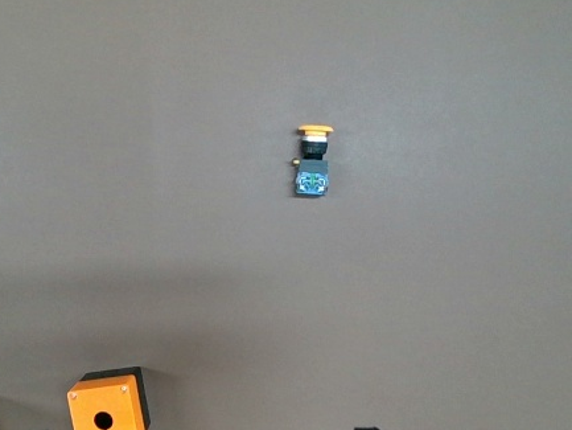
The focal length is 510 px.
How far is it from the button @ x=312, y=162 over to the surface at x=338, y=250? No need to be exact.
Answer:
11 cm
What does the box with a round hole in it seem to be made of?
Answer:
It seems to be made of plastic.
Tell me how far into the scene the surface at x=490, y=363 sits, measured from the camera. No need to be exact.
Answer:
62 cm
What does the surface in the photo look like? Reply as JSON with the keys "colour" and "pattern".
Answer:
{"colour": "grey", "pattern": "plain"}
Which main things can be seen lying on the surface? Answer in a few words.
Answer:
a push-button switch, an orange and black box
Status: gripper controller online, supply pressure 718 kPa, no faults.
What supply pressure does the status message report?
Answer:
The reported supply pressure is 718 kPa.
How much distance separates the camera from the button @ x=312, y=162? No need to be exact.
Answer:
58 cm
